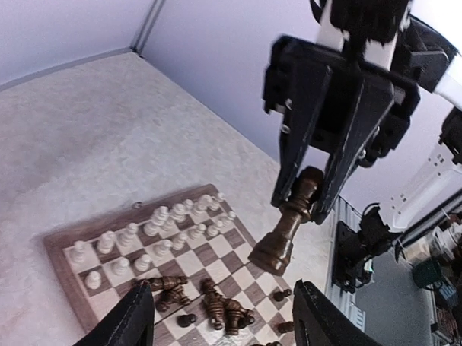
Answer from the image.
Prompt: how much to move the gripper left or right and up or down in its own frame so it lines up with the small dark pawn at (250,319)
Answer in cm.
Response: You'd move 3.7 centimeters right and 21.7 centimeters down.

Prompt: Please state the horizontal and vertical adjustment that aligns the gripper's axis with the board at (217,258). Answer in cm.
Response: The gripper should go 0.3 centimeters left and 19.1 centimeters down.

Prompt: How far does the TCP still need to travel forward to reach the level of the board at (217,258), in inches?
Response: About 8.1 inches.

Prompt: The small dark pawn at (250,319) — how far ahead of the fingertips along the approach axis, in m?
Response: That'd be 0.118 meters.

